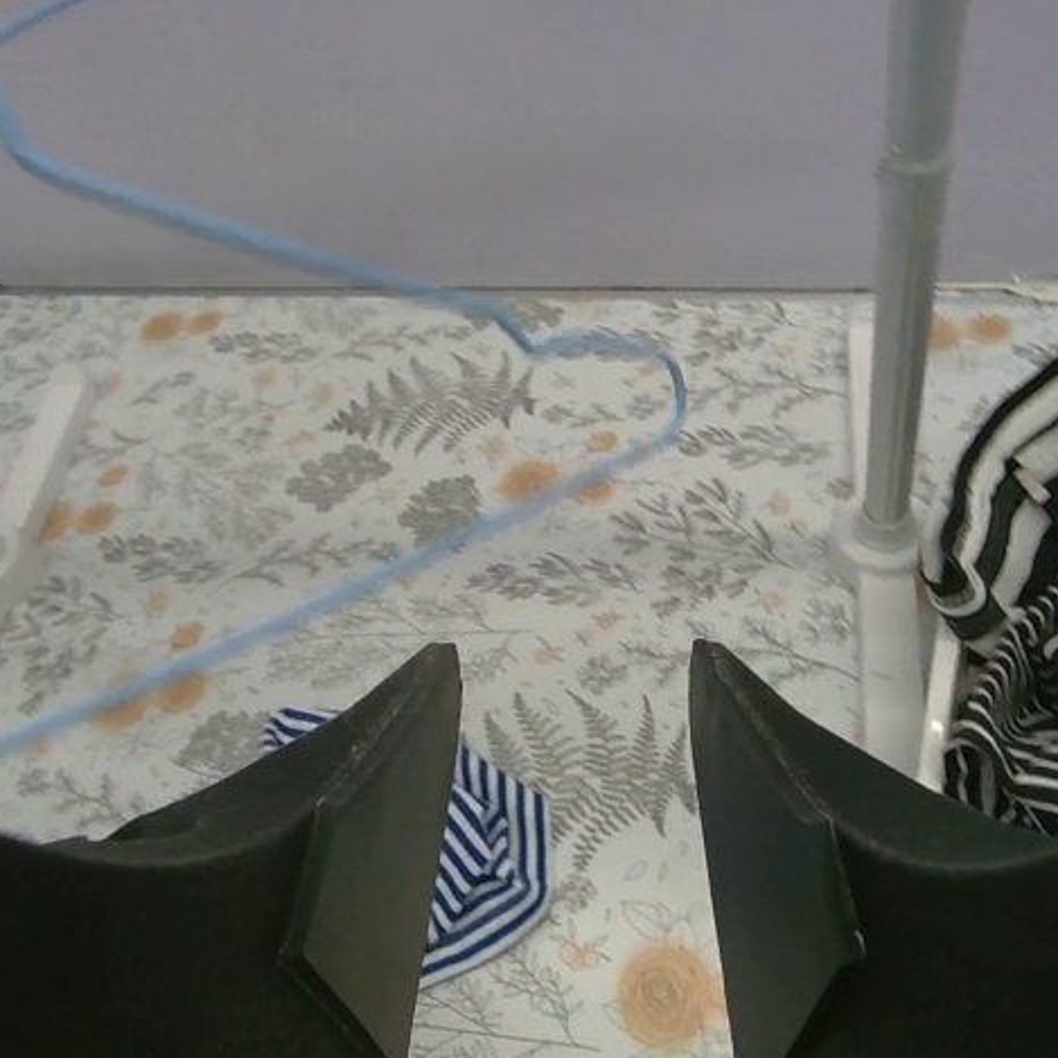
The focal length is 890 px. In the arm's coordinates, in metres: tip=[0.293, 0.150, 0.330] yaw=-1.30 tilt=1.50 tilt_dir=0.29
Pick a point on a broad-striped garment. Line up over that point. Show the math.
Broad-striped garment: at (497, 874)
Spot straight below the gripper: (697, 991)
Gap right in the image ≈ -0.091 m
Gap up in the image ≈ 0.050 m
Image right, in the arm's axes = (cos(yaw), sin(yaw)) = (cos(-1.30), sin(-1.30)) = (0.267, -0.964)
Image up, in the arm's axes = (-sin(yaw), cos(yaw)) = (0.964, 0.267)
Move = gap right · image right + gap up · image up = -0.091 · (0.267, -0.964) + 0.050 · (0.964, 0.267) = (0.024, 0.101) m
Target = tip + move = (0.293, 0.150) + (0.024, 0.101) = (0.317, 0.251) m
Distance to move = √(0.024² + 0.101²) = 0.104 m
Lined up to begin with (within 0.02 m)? 0.104 ≥ 0.02, so no
